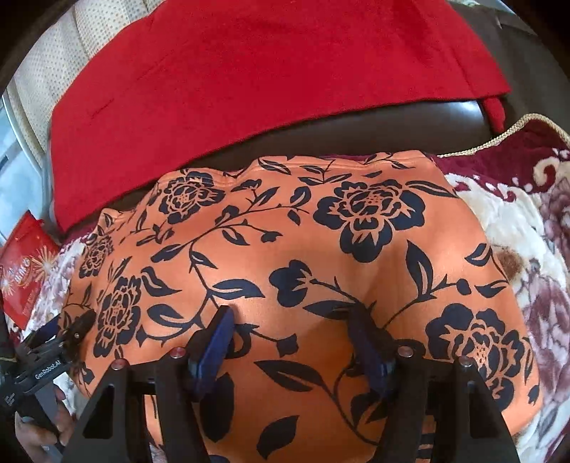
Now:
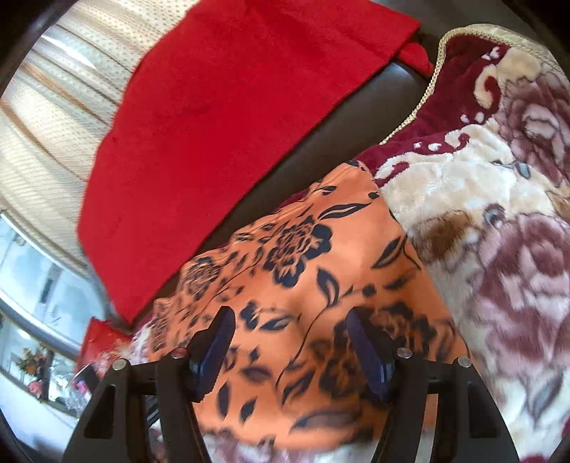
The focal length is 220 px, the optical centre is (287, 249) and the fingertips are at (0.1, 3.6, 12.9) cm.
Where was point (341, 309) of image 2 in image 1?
[435, 303]
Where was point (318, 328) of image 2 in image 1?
[406, 323]
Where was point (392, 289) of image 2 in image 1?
[484, 294]
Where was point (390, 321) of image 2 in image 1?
[485, 330]
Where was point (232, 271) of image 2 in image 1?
[250, 201]
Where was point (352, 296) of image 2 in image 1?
[447, 290]
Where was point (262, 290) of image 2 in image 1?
[319, 252]
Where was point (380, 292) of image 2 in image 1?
[474, 294]
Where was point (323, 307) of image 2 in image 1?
[413, 296]
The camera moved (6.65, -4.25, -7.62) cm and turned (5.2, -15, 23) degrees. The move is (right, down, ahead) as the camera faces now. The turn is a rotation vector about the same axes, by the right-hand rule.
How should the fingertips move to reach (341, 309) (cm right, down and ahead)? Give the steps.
Match in image 1: (435, 303)
Lens distortion: too large to triangulate
Depth ≈ 13.8 cm
Right of the camera ≈ 3.6 cm
Down from the camera ≈ 3.9 cm
From the fingertips = (right, down, depth) − fingertips = (3.6, 3.9, 13.8) − (0.1, 3.6, 12.9) = (3.5, 0.3, 0.9) cm
Between the fingers? maybe
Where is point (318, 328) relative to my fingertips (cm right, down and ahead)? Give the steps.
Match in image 1: (406, 323)
Lens distortion: too large to triangulate
Depth ≈ 14.0 cm
Right of the camera ≈ 2.1 cm
Down from the camera ≈ 5.3 cm
From the fingertips = (right, down, depth) − fingertips = (2.1, 5.3, 14.0) − (0.1, 3.6, 12.9) = (2.0, 1.7, 1.1) cm
Between the fingers? no
